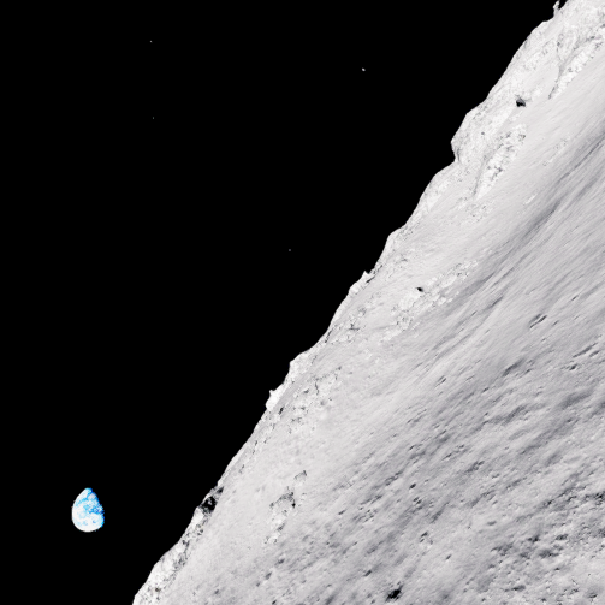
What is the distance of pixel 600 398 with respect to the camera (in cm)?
899

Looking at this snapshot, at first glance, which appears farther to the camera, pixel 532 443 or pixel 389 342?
pixel 389 342

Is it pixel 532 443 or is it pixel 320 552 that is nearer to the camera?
pixel 532 443

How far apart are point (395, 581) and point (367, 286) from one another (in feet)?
147

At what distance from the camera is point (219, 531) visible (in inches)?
1465

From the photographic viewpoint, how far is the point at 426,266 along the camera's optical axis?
4227 cm

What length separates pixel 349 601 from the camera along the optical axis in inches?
491

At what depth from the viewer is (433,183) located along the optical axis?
6994 centimetres

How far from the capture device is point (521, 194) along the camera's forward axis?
120ft

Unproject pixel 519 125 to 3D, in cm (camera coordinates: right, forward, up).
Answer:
(2692, 4595, 2178)

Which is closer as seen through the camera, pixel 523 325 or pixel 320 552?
pixel 523 325

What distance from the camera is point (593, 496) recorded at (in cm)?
721

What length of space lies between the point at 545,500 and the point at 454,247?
35824 millimetres

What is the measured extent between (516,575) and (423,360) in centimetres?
1907

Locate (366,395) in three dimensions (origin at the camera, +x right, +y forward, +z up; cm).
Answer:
(521, 3002, -736)

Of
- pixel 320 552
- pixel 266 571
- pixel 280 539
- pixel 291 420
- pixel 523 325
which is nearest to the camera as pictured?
pixel 523 325

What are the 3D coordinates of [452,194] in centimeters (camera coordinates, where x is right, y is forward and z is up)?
(2194, 5424, 1556)

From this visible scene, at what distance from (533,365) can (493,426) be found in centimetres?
266

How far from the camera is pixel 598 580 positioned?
5984mm

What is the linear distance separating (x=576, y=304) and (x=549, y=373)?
135 inches

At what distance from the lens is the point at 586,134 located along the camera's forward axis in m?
32.8

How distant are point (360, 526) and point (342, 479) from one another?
7199mm

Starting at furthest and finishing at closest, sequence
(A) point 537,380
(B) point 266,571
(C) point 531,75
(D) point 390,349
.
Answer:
(C) point 531,75, (D) point 390,349, (B) point 266,571, (A) point 537,380
